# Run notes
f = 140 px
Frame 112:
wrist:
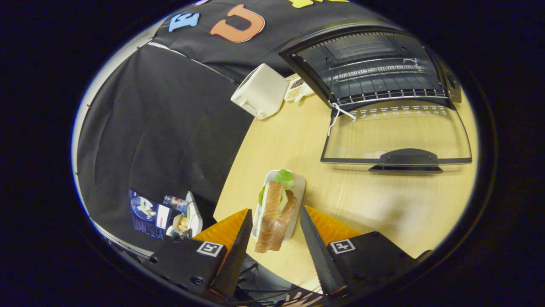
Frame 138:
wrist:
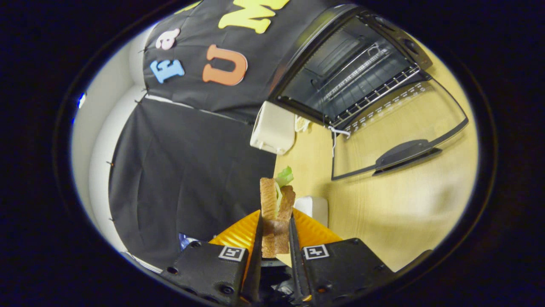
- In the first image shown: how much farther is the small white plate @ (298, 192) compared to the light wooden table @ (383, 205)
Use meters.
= 0.091
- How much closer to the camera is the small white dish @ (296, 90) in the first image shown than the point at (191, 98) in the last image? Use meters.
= 0.393
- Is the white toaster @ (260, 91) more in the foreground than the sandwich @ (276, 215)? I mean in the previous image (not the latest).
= No.
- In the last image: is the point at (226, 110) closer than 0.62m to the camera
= No.
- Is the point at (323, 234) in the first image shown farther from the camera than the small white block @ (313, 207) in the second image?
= No.
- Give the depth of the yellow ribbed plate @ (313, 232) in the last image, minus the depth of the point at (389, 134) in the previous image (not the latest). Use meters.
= -0.078
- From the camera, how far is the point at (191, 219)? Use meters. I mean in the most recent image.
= 0.809
